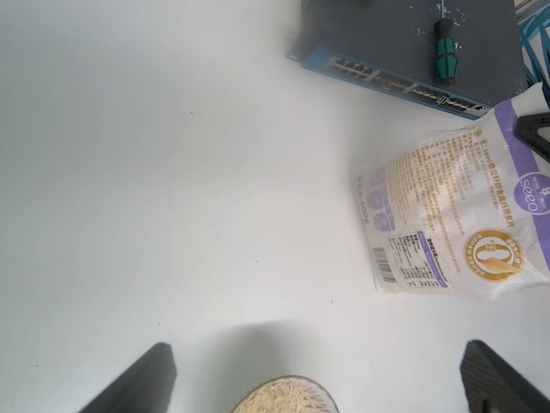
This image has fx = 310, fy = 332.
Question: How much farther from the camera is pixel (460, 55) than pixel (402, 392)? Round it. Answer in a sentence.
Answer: It's 0.06 metres farther away.

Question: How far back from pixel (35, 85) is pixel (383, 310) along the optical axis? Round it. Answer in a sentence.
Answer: Pixel (383, 310) sits 0.10 metres further back.

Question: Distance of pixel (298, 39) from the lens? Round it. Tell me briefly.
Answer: About 0.36 metres from the camera.

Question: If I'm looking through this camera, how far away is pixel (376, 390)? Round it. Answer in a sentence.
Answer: Its depth is about 0.35 metres.

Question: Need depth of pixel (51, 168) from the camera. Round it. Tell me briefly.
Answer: Looks like 0.27 metres.

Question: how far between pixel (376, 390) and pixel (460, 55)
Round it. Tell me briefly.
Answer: Somewhere around 0.45 metres.

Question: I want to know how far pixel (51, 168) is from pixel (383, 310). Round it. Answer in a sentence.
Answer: The distance is about 0.35 metres.

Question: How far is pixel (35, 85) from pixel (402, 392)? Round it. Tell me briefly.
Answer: Roughly 0.46 metres in a straight line.

